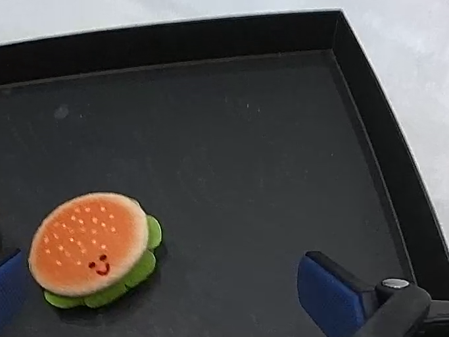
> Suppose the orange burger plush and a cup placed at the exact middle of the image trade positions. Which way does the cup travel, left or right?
Left
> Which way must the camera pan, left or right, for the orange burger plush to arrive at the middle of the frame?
Left
